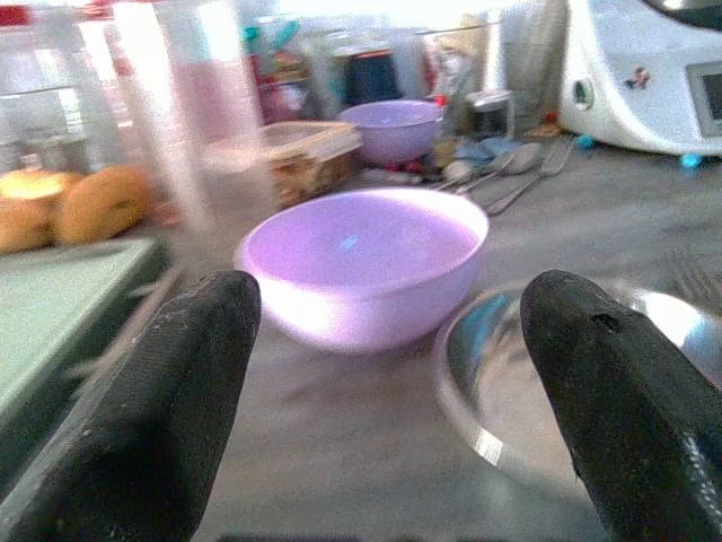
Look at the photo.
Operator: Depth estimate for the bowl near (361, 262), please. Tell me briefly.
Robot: Around 299 millimeters.
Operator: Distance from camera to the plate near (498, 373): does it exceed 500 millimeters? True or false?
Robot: False.
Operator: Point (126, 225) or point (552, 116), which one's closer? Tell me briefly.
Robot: Point (126, 225).
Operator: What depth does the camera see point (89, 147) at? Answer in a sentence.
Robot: I'd estimate 596 millimeters.
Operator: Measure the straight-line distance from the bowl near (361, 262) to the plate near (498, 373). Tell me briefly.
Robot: roughly 117 millimeters
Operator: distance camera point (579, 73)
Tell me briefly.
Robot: Looks like 533 millimeters.
